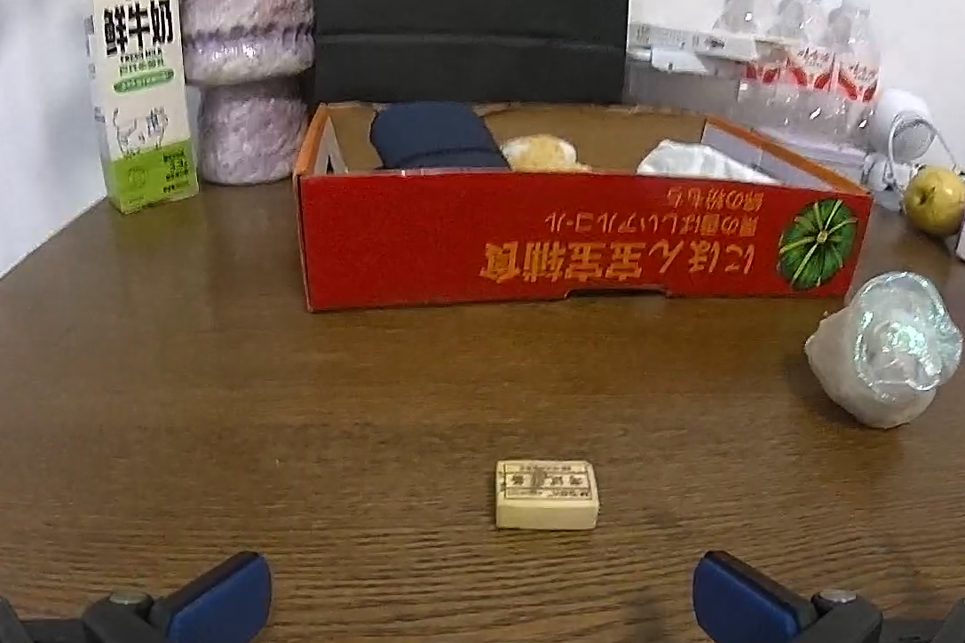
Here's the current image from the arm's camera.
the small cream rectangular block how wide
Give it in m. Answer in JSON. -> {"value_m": 0.023}
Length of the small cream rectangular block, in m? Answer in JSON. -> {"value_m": 0.032}
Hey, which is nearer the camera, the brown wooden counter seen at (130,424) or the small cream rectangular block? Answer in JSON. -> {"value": "small cream rectangular block"}
